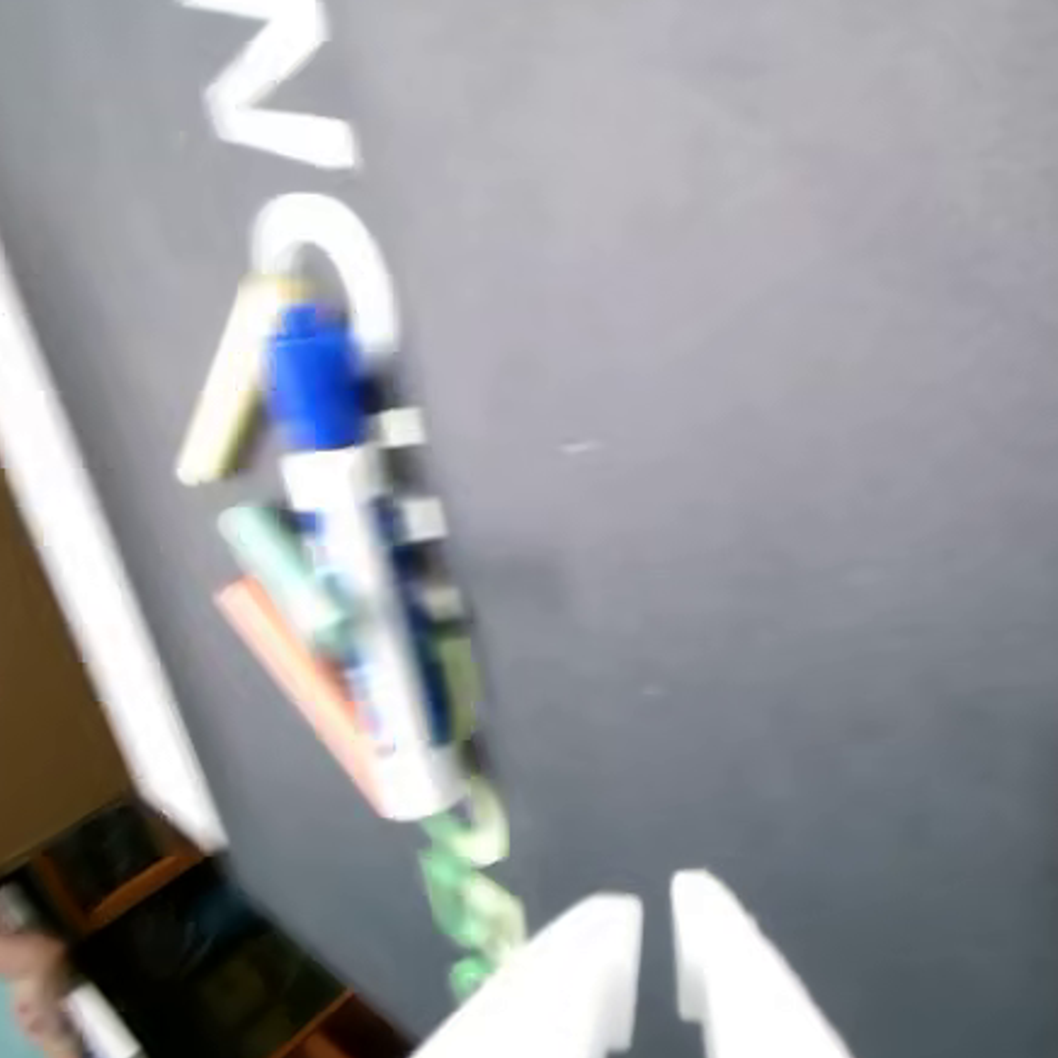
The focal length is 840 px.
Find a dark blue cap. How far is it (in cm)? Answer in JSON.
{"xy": [316, 362], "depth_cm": 16.2}
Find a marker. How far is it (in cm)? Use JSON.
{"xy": [331, 471], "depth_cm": 17.0}
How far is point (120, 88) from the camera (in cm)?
19.3
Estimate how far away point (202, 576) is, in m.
0.276
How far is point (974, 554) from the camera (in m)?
0.106
